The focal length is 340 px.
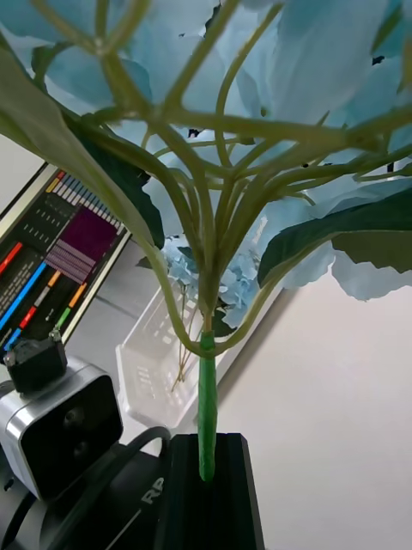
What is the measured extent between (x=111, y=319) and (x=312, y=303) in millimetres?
1891

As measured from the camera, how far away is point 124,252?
228.3 centimetres

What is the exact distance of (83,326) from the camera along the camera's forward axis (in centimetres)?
215.4

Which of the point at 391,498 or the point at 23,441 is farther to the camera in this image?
the point at 391,498

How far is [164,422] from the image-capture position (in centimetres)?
55.1

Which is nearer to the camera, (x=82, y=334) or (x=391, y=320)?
(x=391, y=320)

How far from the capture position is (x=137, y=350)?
773 mm

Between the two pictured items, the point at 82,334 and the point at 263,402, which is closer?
the point at 263,402

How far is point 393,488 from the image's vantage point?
0.29 meters

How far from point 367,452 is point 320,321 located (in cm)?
18.0

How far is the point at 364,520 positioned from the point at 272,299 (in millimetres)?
313

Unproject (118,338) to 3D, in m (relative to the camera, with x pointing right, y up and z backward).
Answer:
(-0.546, -0.409, -2.228)

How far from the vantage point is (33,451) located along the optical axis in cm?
13.6

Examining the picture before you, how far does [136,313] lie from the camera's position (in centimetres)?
228.0

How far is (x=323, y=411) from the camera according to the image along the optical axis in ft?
1.28

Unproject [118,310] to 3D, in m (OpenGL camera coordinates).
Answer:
(-0.549, -0.229, -2.241)

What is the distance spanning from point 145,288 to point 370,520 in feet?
6.87

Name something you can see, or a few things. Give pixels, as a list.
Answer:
- stem [206, 404]
